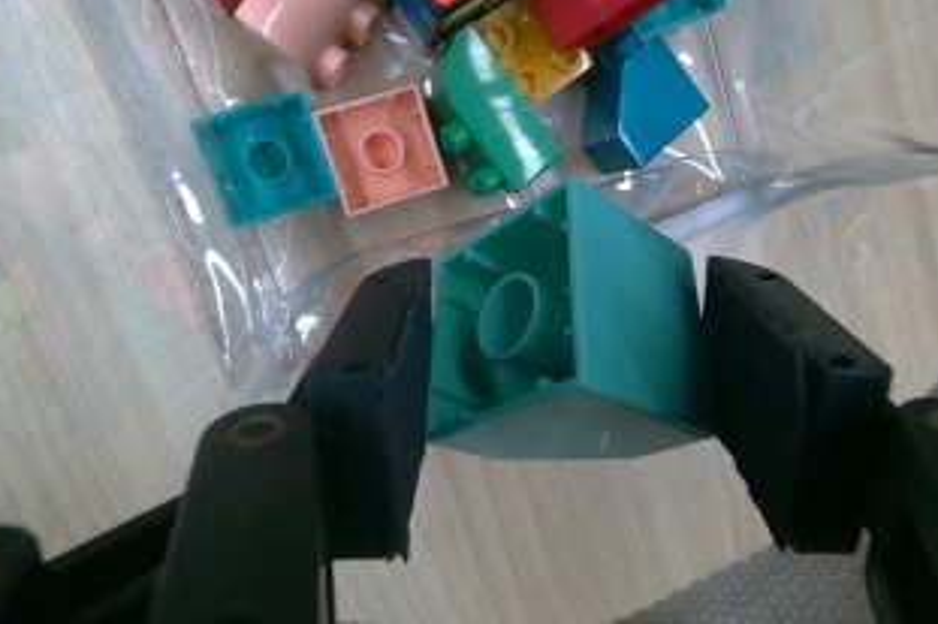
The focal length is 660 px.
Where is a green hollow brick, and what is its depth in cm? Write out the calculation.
Position in the image: (490, 131)
Edge pixels: (437, 62), (527, 184)
Size in pixels = √((527 - 437)² + (184 - 62)²) = 152 px
Physical size ≈ 4.4 cm
Depth = focal length · physical size / size in pixels = 660 · 4.4 / 152 = 19.1 cm
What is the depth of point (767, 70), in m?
0.246
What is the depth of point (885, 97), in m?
0.261
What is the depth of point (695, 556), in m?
0.264
